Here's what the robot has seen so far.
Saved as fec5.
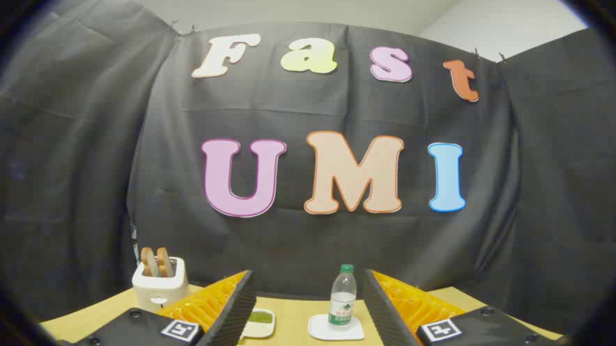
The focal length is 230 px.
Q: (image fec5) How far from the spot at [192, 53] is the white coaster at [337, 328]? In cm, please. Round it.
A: It's about 133 cm.
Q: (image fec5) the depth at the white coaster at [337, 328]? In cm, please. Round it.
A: The depth is 44 cm.
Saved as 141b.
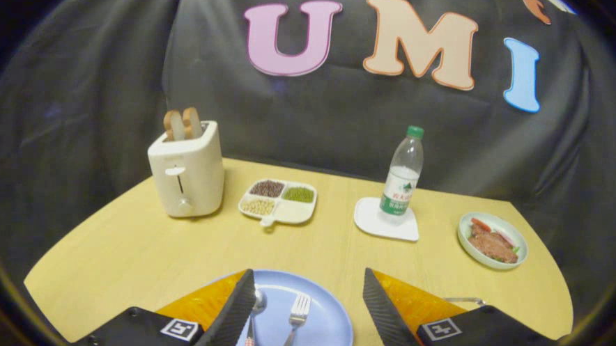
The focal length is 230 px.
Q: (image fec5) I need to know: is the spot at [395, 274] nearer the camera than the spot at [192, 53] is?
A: Yep
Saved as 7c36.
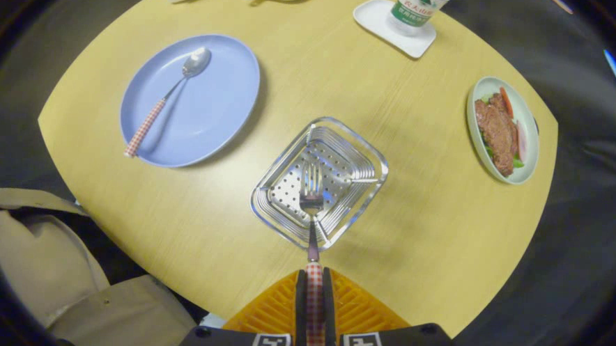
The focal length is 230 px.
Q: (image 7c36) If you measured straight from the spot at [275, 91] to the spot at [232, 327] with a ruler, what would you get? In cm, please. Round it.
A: ~29 cm
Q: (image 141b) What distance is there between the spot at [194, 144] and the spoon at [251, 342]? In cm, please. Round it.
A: Just about 39 cm.
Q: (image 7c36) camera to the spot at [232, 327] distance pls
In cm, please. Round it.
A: About 7 cm.
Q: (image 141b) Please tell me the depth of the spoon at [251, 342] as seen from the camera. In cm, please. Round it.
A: Around 19 cm.
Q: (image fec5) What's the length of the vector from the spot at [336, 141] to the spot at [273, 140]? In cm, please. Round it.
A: It comes to 21 cm.
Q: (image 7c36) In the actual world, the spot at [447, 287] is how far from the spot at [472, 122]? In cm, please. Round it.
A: That's roughly 28 cm.
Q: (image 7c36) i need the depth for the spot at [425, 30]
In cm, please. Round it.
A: 28 cm.
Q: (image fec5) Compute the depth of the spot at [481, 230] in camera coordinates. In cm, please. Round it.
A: About 69 cm from the camera.
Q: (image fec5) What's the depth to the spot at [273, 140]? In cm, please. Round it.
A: I'd say 77 cm.
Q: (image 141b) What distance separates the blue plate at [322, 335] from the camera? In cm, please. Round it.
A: I'd say 21 cm.
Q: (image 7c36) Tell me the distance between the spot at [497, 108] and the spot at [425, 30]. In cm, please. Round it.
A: About 20 cm, straight-line.
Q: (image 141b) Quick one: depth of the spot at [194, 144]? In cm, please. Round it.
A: It's roughly 40 cm from the lens.
